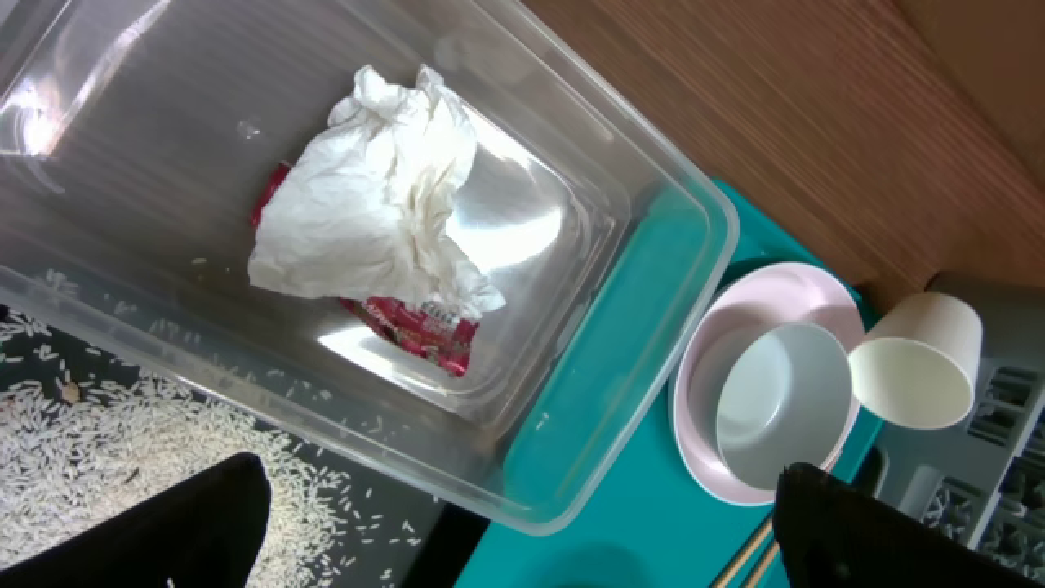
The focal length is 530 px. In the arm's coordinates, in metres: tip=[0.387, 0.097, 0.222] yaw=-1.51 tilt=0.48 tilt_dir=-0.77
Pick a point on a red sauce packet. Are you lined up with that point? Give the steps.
Red sauce packet: pixel (415, 319)
Going straight down, the gripper lands at: (389, 311)
Offset right in the image ≈ 0.014 m
Offset up in the image ≈ -0.005 m
Image right, in the arm's axes = (cos(yaw), sin(yaw)) = (cos(-1.51), sin(-1.51)) = (0.061, -0.998)
Image up, in the arm's axes = (-sin(yaw), cos(yaw)) = (0.998, 0.061)
Move = offset right × image right + offset up × image up = 0.014 × (0.061, -0.998) + (-0.005) × (0.998, 0.061) = (-0.004, -0.014) m
New position = tip + move = (0.387, 0.097) + (-0.004, -0.014) = (0.383, 0.083) m
Distance to move = √((-0.004)² + (-0.014)²) = 0.015 m
Lined up (within 0.02 m)? 0.015 < 0.02, so yes
